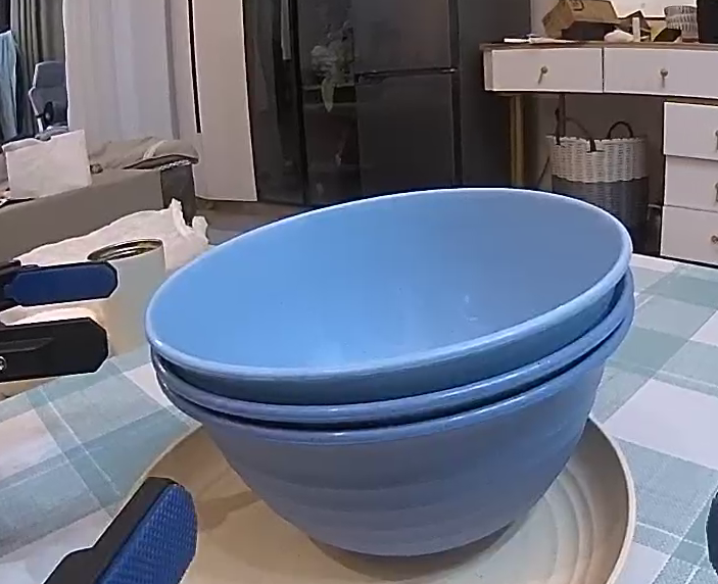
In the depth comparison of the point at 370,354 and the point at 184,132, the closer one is the point at 370,354.
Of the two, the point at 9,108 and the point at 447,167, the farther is the point at 9,108.
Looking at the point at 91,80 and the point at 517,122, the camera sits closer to the point at 517,122.
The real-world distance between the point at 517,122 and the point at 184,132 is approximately 2.3 m.
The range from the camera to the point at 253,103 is 3.2 m.
